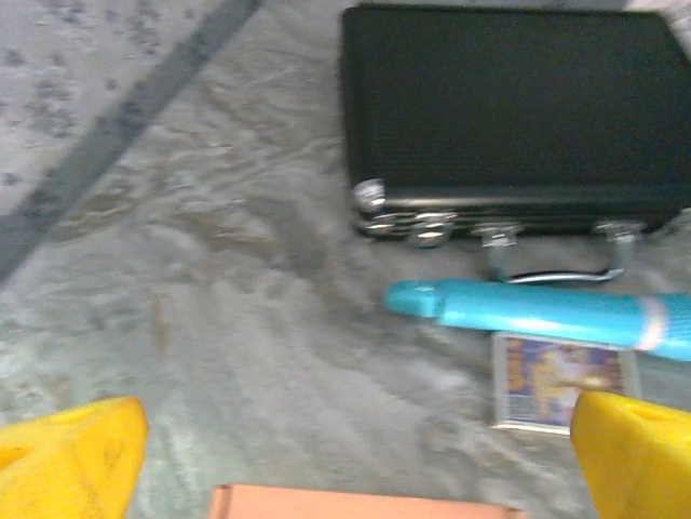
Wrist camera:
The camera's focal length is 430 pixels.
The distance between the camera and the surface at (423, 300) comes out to 27.8 cm.
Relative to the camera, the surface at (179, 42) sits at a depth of 41.3 cm.
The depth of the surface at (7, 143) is 30.0 cm.
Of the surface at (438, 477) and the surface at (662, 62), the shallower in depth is the surface at (438, 477).
